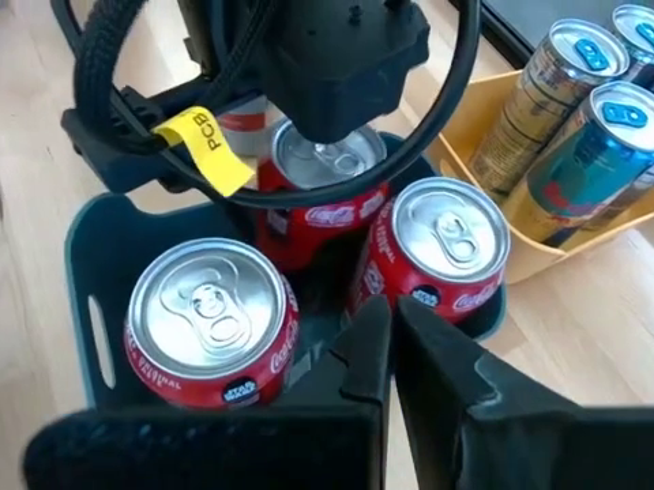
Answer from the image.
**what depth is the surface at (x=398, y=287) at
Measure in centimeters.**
roughly 19.4cm

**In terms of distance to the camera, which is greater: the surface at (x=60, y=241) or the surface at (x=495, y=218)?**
the surface at (x=60, y=241)

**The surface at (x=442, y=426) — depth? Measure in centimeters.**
roughly 7.1cm

